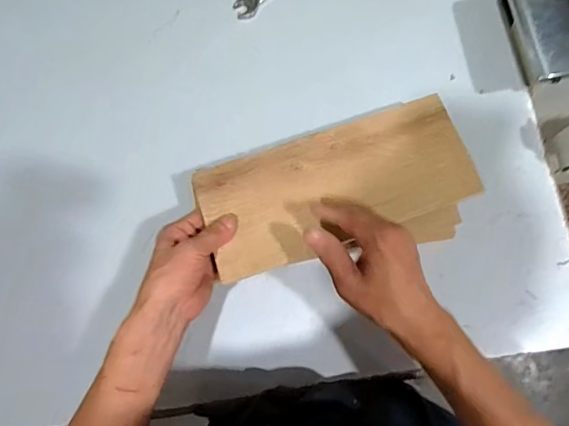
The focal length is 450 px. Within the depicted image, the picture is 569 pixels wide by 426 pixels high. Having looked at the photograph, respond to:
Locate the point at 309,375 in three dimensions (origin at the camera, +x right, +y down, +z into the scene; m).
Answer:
(0.034, 0.193, 0.540)

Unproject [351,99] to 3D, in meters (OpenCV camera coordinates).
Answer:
(0.100, -0.164, 0.634)

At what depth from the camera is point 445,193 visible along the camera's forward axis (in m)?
0.48

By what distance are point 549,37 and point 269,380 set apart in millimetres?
532

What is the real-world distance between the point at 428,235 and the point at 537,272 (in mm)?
151

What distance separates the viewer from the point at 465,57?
0.57 meters

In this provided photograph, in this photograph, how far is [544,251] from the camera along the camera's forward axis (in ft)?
1.67

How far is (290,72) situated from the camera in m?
0.65

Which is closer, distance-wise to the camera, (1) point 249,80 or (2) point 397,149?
(2) point 397,149

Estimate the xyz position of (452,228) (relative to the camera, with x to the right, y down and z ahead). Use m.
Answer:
(0.193, 0.018, 0.491)

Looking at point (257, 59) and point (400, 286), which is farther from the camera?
point (257, 59)

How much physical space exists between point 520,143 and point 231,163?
0.36 metres

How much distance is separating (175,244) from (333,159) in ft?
0.62

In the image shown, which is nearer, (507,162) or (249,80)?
(507,162)

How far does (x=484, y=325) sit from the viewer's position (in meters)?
0.51

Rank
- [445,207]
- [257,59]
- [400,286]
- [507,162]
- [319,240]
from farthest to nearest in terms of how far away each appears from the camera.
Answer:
[257,59], [507,162], [445,207], [319,240], [400,286]

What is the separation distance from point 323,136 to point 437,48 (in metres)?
0.23

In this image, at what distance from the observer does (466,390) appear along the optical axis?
1.108 ft

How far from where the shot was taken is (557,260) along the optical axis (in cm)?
50.4

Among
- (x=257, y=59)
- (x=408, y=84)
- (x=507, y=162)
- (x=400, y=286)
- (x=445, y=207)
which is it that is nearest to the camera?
(x=400, y=286)

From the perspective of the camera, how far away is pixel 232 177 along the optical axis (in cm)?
51.1

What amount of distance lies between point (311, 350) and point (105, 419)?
0.23 metres

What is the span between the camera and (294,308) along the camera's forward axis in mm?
559
